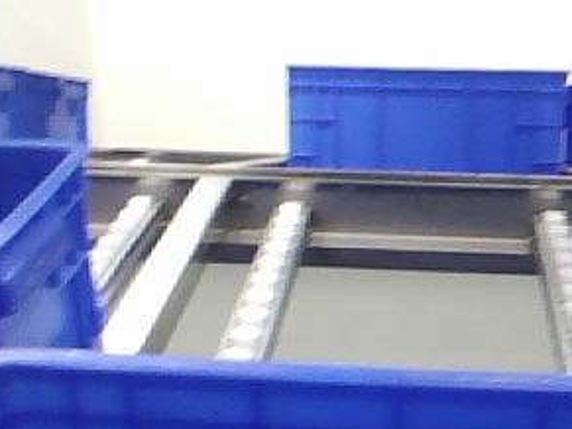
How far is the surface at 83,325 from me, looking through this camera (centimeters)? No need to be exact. 78 cm
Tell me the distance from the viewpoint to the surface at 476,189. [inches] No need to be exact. 44 in
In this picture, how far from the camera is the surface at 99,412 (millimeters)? 487 mm
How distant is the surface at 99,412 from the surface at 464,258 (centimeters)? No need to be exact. 71 cm
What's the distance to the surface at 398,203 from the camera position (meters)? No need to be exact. 1.14 m
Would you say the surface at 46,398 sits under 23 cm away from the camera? no
